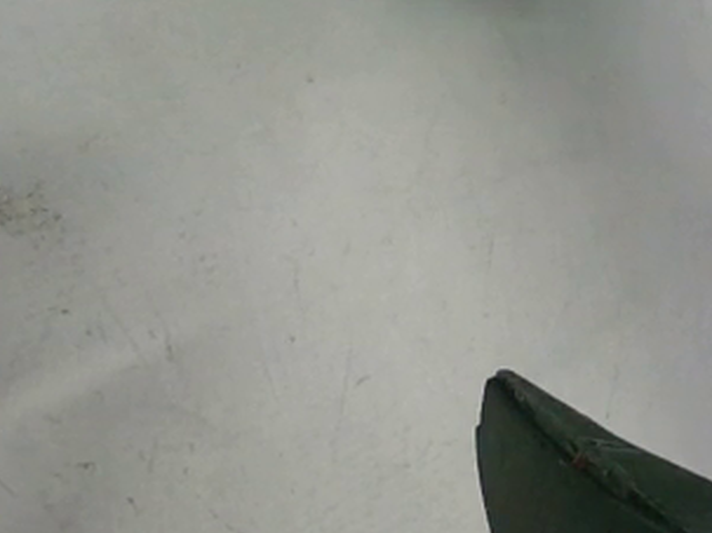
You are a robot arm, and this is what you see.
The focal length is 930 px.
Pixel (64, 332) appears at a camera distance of 226 mm.
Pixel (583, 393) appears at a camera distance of 389 mm.
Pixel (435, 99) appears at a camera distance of 333 mm.
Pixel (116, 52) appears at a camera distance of 241 mm.
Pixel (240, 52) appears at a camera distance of 271 mm.
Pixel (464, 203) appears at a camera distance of 341 mm.
